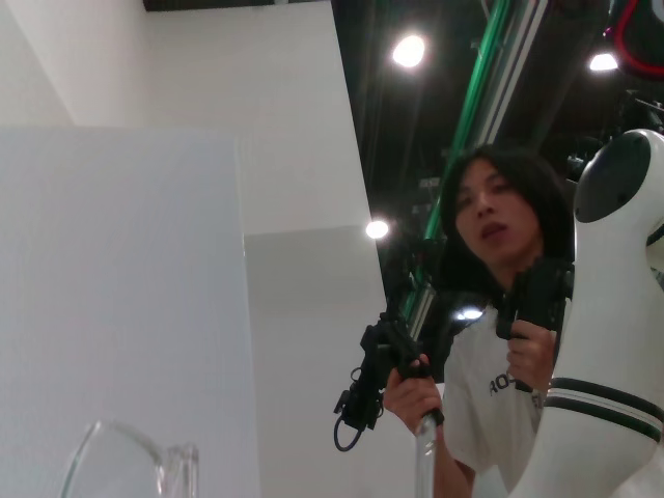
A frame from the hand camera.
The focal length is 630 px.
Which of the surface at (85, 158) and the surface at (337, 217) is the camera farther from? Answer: From the camera's viewpoint, the farther of the surface at (85, 158) and the surface at (337, 217) is the surface at (337, 217).
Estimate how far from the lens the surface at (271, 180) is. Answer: The camera sees the surface at (271, 180) at a depth of 2.36 metres.
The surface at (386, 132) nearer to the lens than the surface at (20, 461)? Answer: Nope.
